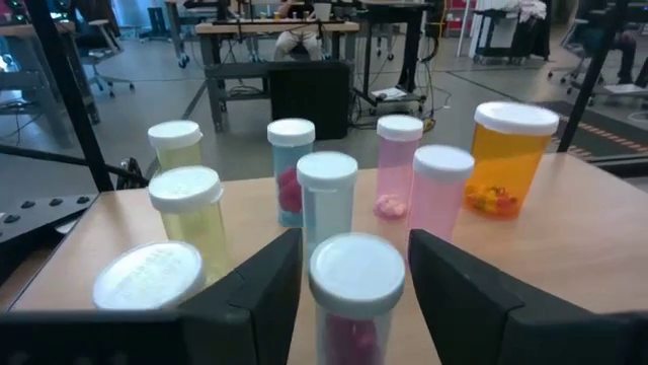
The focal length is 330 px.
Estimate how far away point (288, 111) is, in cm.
246.9
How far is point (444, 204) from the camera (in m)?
0.154
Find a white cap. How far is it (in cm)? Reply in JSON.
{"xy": [513, 118], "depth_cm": 18.8}
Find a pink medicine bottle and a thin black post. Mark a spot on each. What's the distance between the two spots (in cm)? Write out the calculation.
Pink medicine bottle: pixel (399, 128), depth ≈ 18.6 cm
Thin black post: pixel (59, 61), depth ≈ 20.4 cm
Offset in the image plane ≈ 21.4 cm
Depth offset = 20.4 − 18.6 = 1.8 cm
Distance = √(offset in the image plane² + depth offset²) = √(21.4² + 1.8²) = 21.5 cm
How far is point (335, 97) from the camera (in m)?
2.486
